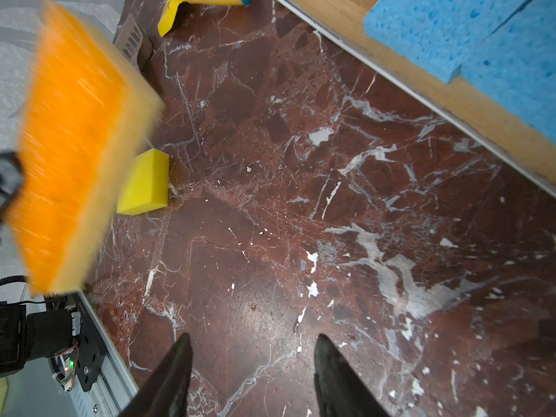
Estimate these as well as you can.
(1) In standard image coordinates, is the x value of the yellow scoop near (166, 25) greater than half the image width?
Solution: No.
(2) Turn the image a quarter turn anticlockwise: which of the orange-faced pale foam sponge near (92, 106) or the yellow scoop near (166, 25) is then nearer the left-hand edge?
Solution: The yellow scoop.
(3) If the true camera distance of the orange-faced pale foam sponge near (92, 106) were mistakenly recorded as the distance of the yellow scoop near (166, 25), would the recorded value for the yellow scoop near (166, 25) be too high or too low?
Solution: Too low.
